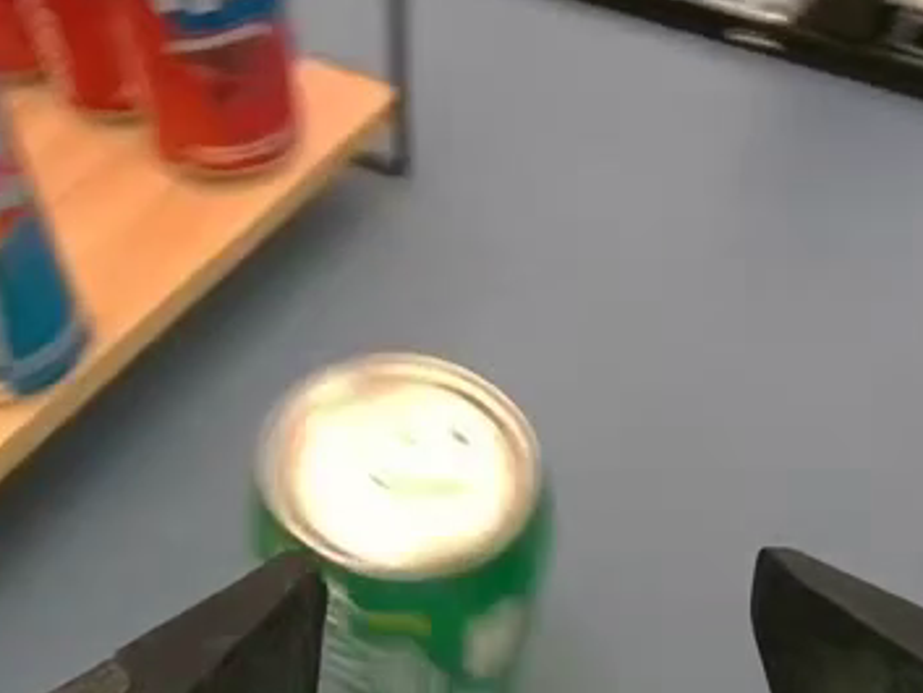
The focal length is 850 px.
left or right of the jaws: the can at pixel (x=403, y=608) The can at pixel (x=403, y=608) is positioned to the gripper's left.
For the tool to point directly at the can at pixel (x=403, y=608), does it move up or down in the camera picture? In the gripper's camera frame, the direction toward the can at pixel (x=403, y=608) is down.
